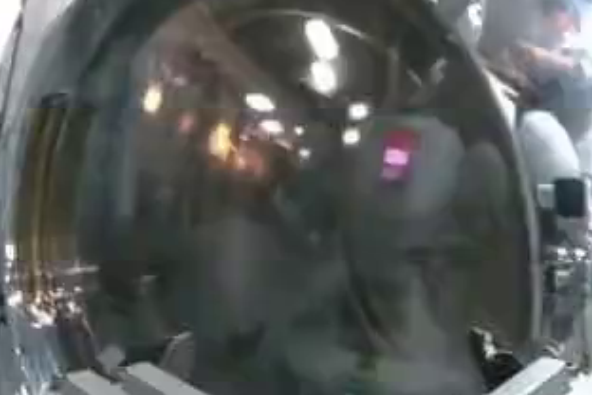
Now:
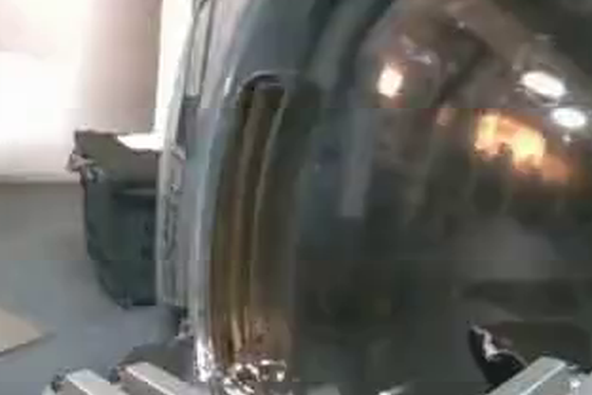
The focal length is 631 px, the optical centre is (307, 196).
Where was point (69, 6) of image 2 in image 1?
out of view
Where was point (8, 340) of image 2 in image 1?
out of view
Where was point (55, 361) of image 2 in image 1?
out of view
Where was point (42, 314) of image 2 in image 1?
out of view
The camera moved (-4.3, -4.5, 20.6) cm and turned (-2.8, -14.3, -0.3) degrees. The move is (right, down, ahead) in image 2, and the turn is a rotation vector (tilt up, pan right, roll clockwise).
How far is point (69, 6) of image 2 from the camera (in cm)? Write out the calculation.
In image 1: out of view, so can't triangulate
Depth ≈ 147.6 cm
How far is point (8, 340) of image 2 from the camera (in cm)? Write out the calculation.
In image 1: out of view, so can't triangulate
Depth ≈ 138.3 cm
